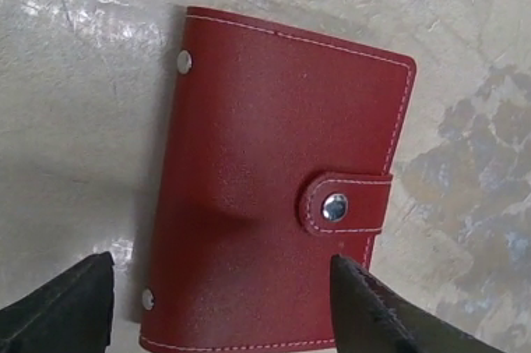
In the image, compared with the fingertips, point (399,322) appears lower.
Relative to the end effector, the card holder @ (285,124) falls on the right.
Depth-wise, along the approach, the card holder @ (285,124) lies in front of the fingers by 3.9 centimeters.
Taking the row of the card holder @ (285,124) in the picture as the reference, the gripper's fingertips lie below it.
